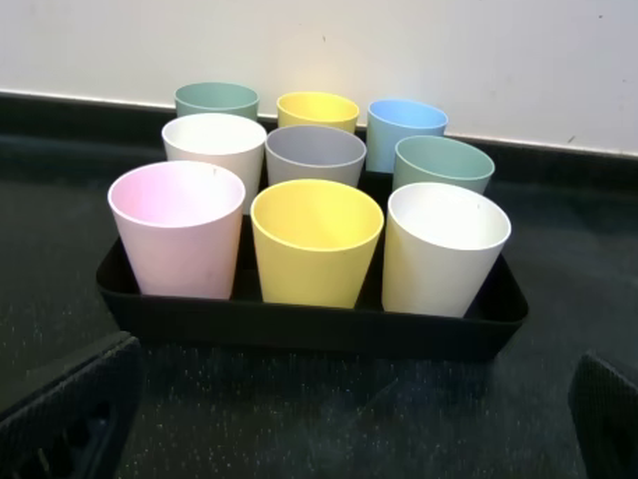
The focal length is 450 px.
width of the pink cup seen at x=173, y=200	2.5 inches.
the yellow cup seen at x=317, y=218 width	2.6 inches.
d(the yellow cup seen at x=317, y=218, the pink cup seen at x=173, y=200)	3.6 inches.
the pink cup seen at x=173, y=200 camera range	11.2 inches.
